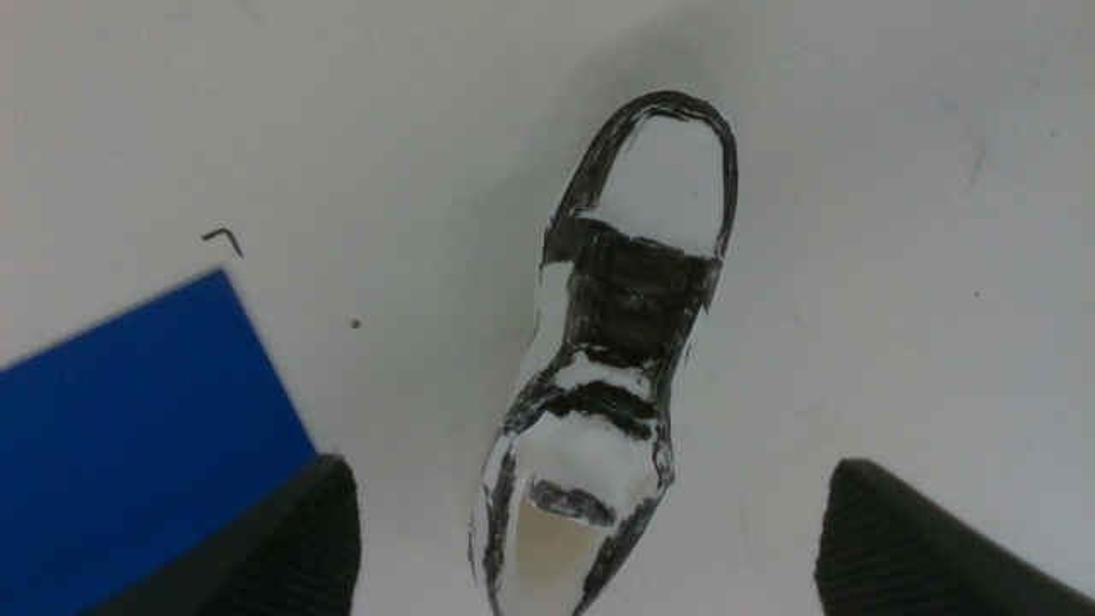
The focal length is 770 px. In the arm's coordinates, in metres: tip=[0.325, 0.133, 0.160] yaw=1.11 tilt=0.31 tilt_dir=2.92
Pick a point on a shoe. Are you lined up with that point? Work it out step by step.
Shoe: at (579, 461)
Where the gripper would land: (598, 412)
Offset right in the image ≈ -0.005 m
Offset up in the image ≈ -0.011 m
Image right, in the arm's axes = (cos(yaw), sin(yaw)) = (cos(1.11), sin(1.11)) = (0.445, 0.896)
Image up, in the arm's axes = (-sin(yaw), cos(yaw)) = (-0.896, 0.445)
Move = offset right × image right + offset up × image up = -0.005 × (0.445, 0.896) + (-0.011) × (-0.896, 0.445) = (0.008, -0.009) m
Target = tip + move = (0.325, 0.133) + (0.008, -0.009) = (0.333, 0.124) m
Length of the move = √(0.008² + (-0.009)²) = 0.012 m
Lined up (within 0.02 m)? 0.012 < 0.02, so yes
